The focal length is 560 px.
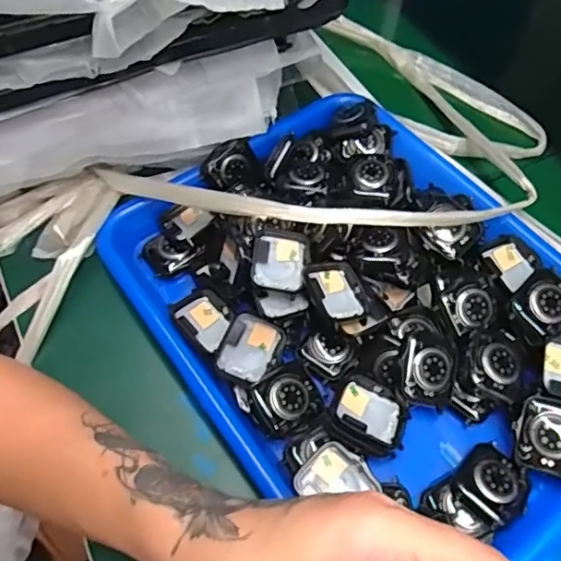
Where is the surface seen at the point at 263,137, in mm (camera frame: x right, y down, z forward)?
(-13, -112, 436)

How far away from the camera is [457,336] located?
349mm

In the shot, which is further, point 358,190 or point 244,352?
point 358,190

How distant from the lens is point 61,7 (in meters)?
0.303

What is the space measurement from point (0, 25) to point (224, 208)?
160mm

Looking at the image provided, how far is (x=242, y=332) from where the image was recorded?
350 mm

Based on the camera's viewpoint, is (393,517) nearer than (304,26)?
Yes

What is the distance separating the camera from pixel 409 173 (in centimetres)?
40.9

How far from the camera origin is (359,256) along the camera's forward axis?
1.202 ft

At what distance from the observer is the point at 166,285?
40.0 centimetres

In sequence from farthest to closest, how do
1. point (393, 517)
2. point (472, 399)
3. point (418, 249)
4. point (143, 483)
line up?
point (418, 249), point (472, 399), point (143, 483), point (393, 517)

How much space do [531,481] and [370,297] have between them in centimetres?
14.3

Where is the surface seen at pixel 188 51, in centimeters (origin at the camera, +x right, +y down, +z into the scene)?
(-5.9, -14.7, 35.6)

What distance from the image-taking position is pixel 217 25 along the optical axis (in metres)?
0.352

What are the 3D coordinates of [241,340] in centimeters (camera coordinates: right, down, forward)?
(-2.5, 3.8, 35.2)

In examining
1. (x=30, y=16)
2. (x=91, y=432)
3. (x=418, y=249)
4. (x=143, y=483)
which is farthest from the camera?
(x=418, y=249)

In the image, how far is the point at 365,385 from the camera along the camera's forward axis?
34.2 centimetres

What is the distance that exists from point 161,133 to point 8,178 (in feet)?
0.352

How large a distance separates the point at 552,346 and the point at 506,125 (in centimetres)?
23.3

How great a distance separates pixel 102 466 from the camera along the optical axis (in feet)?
0.841

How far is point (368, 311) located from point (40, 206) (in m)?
0.268

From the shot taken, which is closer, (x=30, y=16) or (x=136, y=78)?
(x=30, y=16)

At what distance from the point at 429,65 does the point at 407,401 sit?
336 mm
